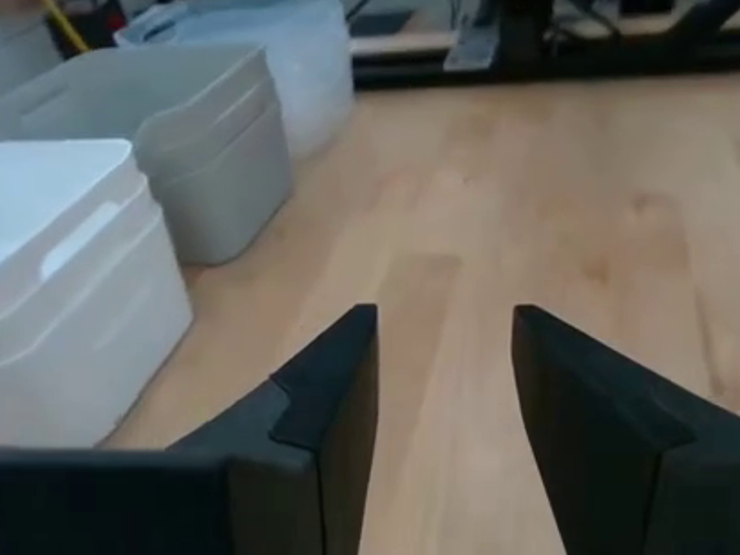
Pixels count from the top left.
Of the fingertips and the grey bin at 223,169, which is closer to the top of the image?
the grey bin at 223,169

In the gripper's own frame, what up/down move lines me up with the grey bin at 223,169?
down 42 millimetres

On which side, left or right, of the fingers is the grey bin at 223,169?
left

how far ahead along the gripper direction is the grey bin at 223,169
311 millimetres

